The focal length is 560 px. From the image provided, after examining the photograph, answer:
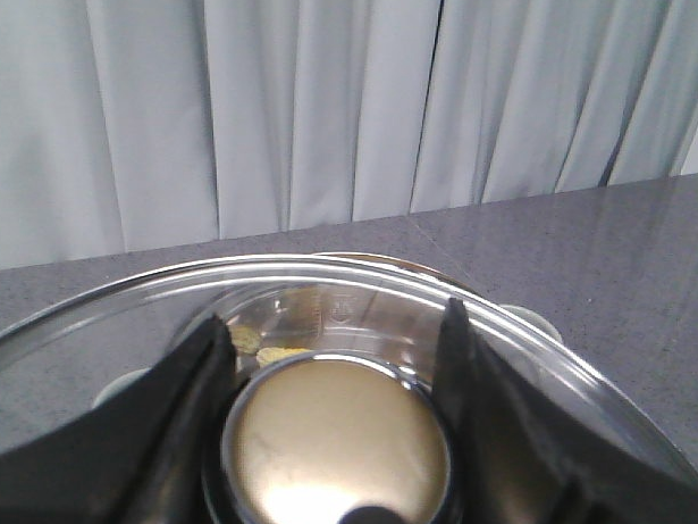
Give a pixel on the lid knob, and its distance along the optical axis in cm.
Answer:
[338, 443], 9.5 cm

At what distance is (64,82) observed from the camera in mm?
562

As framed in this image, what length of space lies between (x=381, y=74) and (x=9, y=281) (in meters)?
0.494

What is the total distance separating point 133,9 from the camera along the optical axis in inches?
21.56

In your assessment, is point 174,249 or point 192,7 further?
point 174,249

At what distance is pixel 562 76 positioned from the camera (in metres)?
0.796

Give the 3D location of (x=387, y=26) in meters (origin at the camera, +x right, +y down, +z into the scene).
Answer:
(0.046, -0.279, 0.651)

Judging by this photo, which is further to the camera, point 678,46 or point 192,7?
point 678,46

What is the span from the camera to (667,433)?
0.487 m

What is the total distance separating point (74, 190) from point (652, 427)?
0.622 metres

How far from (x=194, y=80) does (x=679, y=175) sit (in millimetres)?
873

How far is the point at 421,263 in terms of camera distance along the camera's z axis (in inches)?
27.82

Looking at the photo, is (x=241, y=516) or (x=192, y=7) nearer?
(x=241, y=516)

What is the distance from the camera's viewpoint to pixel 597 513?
66 millimetres

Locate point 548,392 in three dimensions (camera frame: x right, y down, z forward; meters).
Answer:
(0.059, 0.039, 0.169)

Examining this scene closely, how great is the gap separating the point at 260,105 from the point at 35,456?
616mm

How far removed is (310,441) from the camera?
95mm

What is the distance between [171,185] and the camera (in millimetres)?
661
